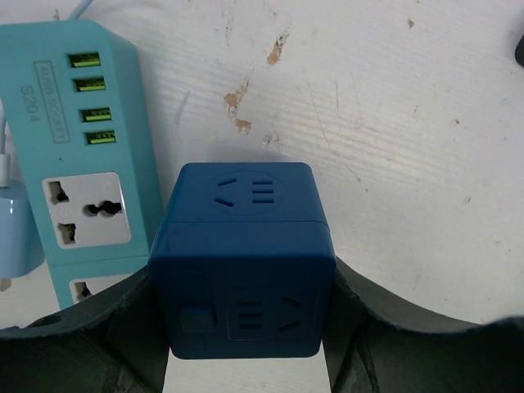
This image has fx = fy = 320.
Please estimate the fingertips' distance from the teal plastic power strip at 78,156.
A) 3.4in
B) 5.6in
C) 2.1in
A
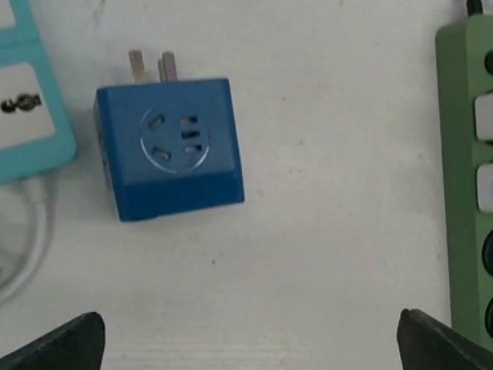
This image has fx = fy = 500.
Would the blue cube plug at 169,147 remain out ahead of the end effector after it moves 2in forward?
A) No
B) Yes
B
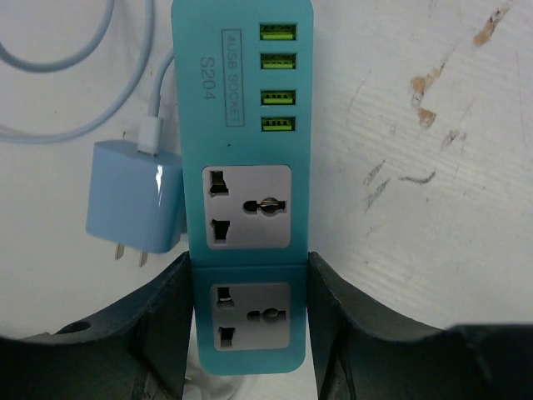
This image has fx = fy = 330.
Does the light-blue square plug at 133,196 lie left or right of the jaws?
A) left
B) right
A
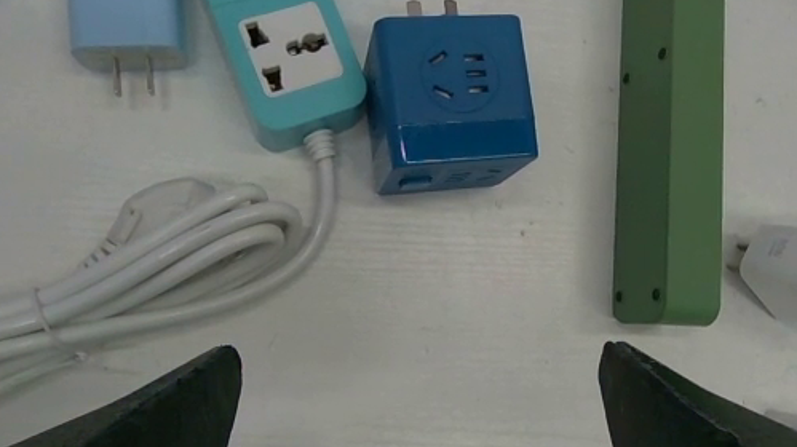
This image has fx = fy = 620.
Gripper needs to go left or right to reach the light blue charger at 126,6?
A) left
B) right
A
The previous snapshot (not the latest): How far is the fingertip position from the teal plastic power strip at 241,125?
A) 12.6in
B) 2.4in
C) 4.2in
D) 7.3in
B
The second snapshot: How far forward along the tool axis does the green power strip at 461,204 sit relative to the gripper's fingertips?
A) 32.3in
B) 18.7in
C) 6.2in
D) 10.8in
C
